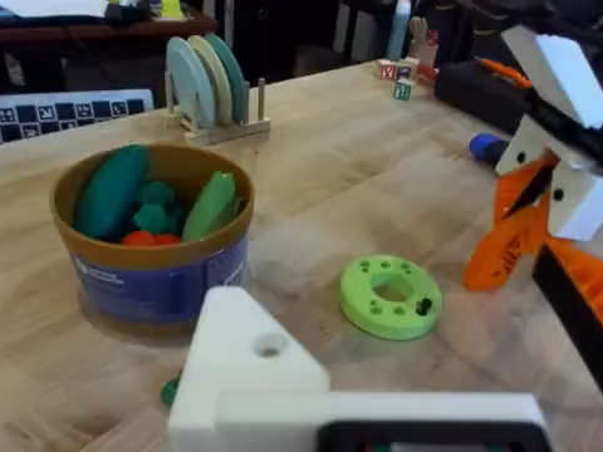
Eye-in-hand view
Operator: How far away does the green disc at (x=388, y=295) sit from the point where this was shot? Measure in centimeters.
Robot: About 40.3 cm
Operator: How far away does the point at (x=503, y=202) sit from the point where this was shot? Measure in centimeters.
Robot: About 40.1 cm
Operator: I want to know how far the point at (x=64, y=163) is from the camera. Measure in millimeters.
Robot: About 529 mm
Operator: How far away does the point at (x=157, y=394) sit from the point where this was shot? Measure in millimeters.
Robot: About 309 mm
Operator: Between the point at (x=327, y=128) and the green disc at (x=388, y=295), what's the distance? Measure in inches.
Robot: About 14.0 in
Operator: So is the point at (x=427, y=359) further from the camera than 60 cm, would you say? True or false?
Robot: False
